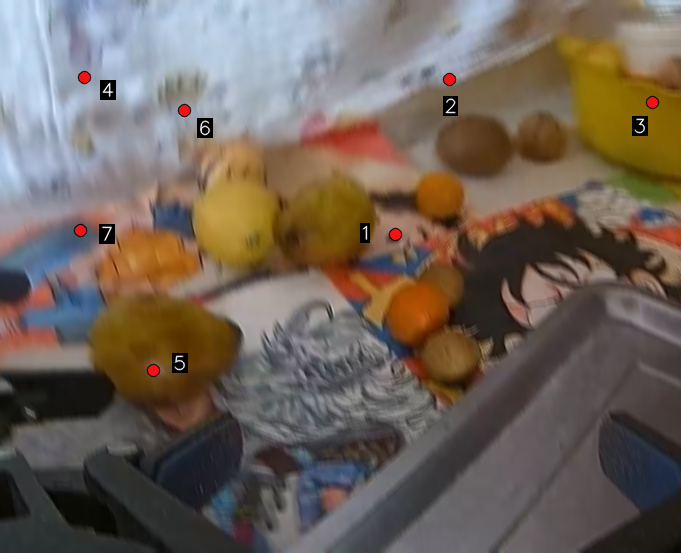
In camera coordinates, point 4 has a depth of 31.6 cm.
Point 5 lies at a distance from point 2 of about 35.0 cm.
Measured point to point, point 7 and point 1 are 23.0 cm apart.
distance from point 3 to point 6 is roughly 35.8 cm
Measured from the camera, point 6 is 36.0 cm away.
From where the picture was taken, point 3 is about 38.4 cm away.
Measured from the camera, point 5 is 23.0 cm away.
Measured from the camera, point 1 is 37.7 cm away.
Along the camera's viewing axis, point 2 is 45.2 cm out.
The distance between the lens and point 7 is 37.9 cm.
